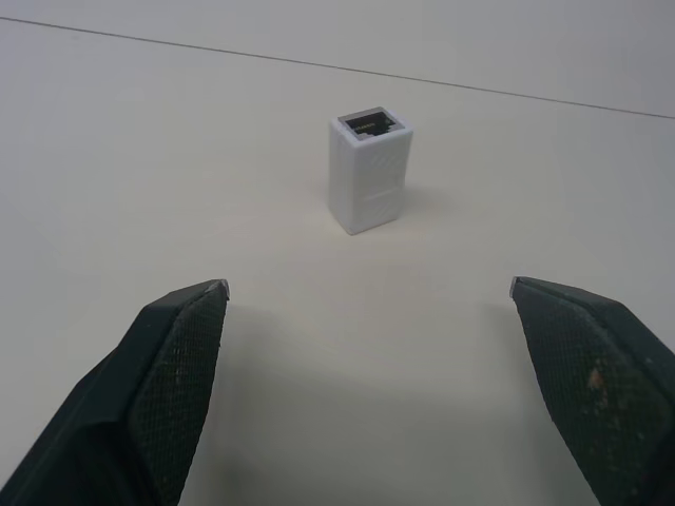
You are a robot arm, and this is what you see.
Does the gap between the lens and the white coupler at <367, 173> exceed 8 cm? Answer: yes
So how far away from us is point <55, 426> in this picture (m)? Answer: 0.057 m
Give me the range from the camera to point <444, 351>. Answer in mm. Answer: 102 mm
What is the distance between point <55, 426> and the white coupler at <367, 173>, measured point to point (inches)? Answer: 3.5 in
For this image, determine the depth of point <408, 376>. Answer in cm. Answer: 9.8 cm
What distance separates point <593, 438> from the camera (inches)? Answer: 2.7 in
